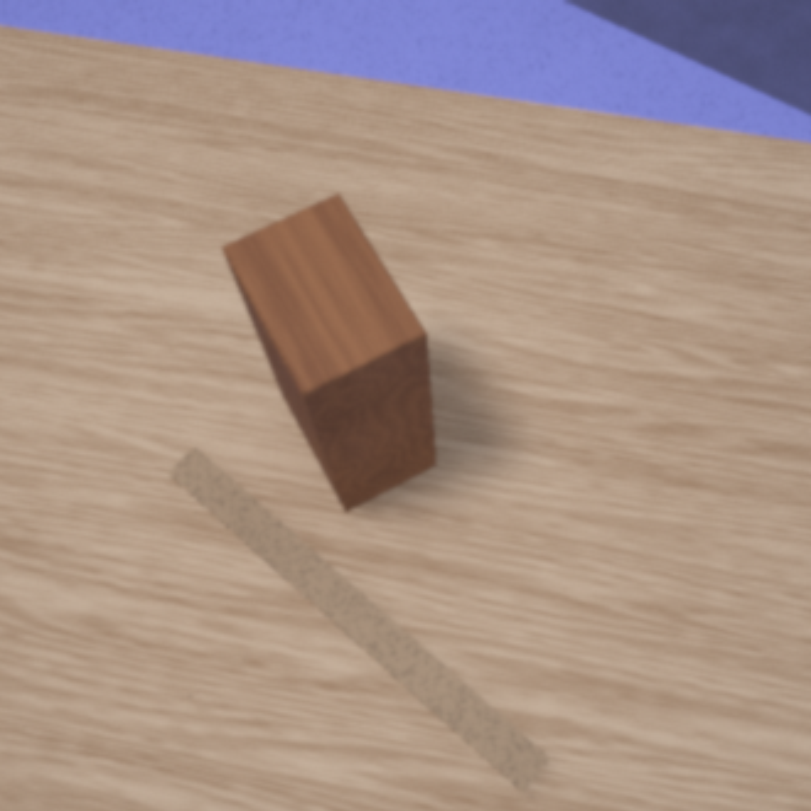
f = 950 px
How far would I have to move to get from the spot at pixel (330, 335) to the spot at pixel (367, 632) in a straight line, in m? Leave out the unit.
0.153
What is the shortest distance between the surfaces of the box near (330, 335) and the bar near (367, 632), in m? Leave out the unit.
0.024
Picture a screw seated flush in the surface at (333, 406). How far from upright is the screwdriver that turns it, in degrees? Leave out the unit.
90
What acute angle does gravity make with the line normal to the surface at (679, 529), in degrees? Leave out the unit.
0
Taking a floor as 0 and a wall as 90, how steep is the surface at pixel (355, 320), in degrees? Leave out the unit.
0
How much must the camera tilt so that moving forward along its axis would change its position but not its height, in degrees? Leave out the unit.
65
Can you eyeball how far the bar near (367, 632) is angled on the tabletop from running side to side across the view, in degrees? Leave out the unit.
42
